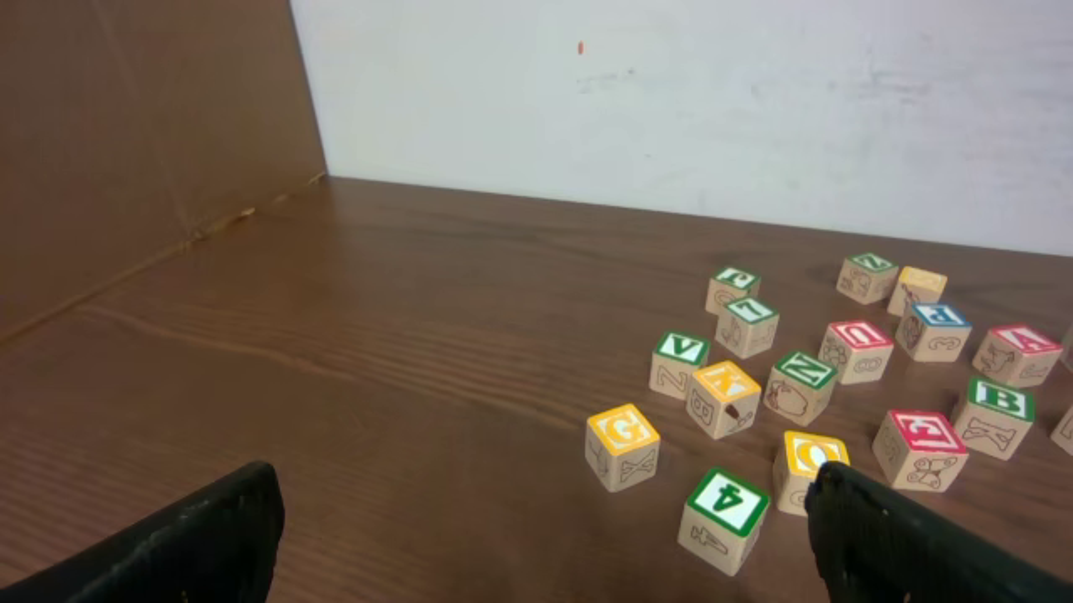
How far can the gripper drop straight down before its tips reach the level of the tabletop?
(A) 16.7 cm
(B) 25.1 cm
(A) 16.7 cm
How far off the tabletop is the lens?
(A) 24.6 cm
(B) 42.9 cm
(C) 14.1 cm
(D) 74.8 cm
(A) 24.6 cm
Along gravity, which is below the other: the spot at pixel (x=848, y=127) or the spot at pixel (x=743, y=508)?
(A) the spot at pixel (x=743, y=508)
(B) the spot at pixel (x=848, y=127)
(A) the spot at pixel (x=743, y=508)
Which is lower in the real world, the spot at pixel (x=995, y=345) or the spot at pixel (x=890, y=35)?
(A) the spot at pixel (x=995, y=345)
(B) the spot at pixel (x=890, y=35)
(A) the spot at pixel (x=995, y=345)
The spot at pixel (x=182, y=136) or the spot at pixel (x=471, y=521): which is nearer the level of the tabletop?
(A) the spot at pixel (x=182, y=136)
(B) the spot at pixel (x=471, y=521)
(B) the spot at pixel (x=471, y=521)
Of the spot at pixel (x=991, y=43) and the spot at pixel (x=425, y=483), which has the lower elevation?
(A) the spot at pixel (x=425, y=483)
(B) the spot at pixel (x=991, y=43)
(A) the spot at pixel (x=425, y=483)
